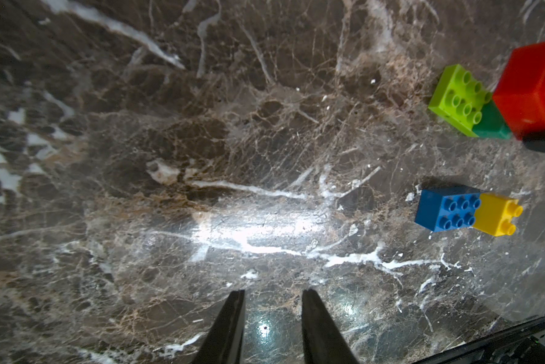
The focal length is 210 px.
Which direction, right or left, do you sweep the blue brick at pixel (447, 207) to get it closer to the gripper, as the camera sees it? left
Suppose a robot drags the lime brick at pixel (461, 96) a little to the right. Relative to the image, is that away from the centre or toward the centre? away from the centre
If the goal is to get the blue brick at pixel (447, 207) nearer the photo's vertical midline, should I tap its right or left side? right
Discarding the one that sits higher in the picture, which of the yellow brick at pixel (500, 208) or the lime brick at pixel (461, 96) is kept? the yellow brick
